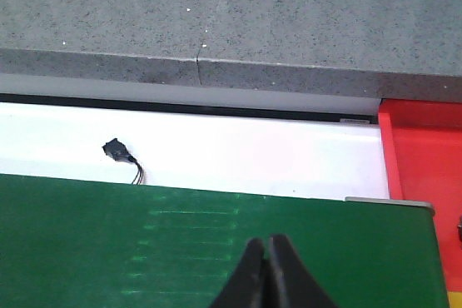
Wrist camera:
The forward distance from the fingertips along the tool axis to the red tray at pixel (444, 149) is 364 mm.
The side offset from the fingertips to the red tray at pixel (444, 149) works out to 217 mm to the right.
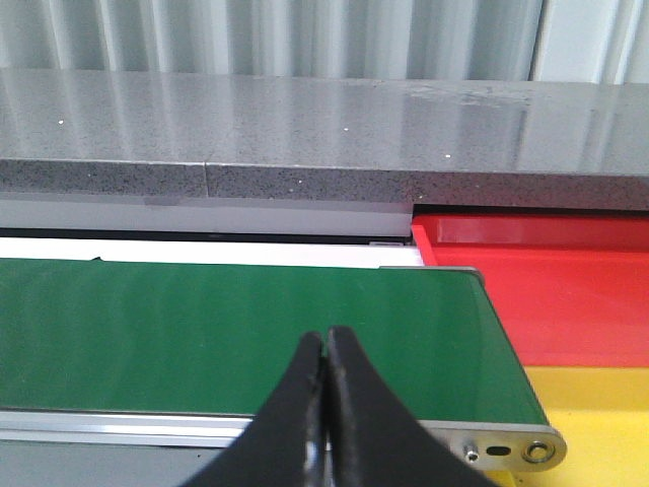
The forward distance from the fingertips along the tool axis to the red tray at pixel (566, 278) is 341 mm.
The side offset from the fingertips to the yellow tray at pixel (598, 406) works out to 183 mm to the right.
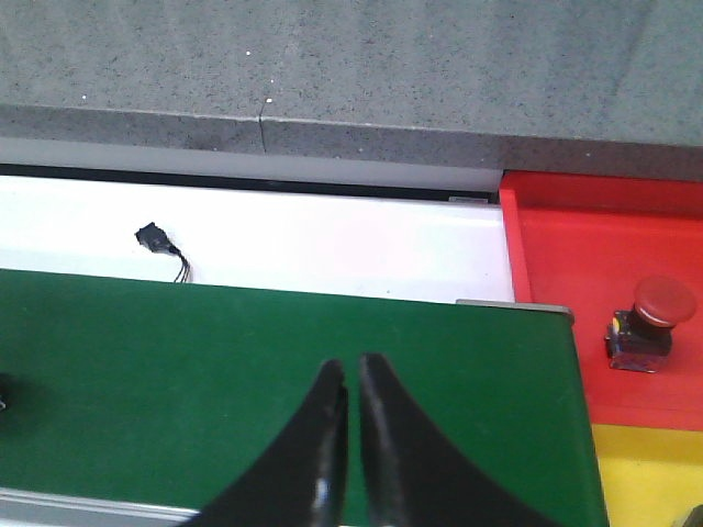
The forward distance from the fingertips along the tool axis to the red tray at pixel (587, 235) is 365 mm.
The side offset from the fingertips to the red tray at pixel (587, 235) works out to 216 mm to the right.
